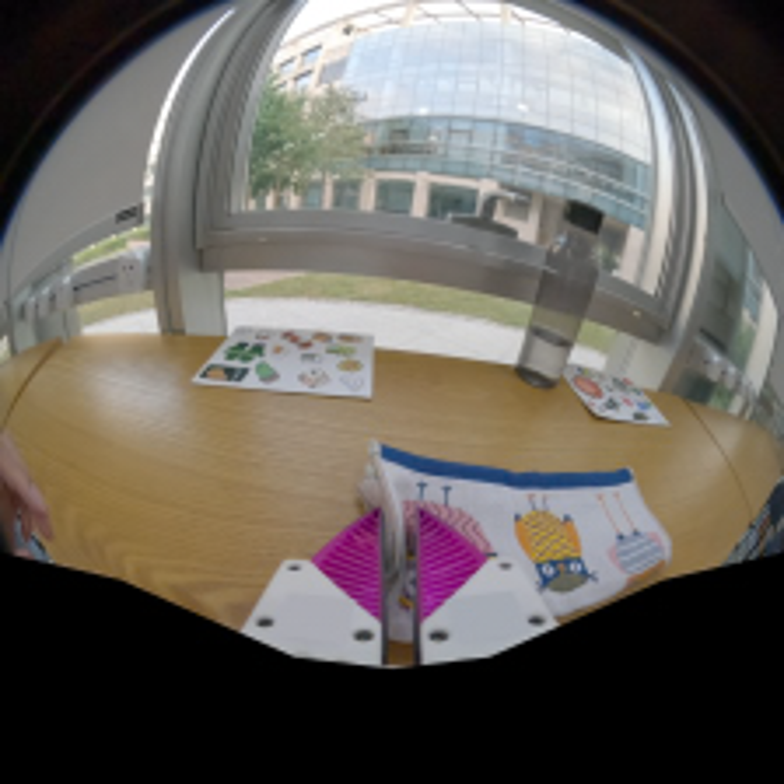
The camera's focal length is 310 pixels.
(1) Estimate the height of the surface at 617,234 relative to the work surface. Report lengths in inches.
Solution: 10 in.
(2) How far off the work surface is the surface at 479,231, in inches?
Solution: 7 in.
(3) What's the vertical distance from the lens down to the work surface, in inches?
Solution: 7 in.
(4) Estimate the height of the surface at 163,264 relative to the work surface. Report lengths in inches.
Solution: 4 in.
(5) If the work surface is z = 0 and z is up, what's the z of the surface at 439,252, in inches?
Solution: 5 in.
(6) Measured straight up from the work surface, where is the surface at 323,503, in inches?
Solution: 0 in.
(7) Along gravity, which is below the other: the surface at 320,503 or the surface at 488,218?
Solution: The surface at 320,503.
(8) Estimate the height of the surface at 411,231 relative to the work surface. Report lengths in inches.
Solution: 6 in.
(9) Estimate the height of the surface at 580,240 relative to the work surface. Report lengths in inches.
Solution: 8 in.
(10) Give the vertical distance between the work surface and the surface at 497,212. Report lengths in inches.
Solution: 8 in.
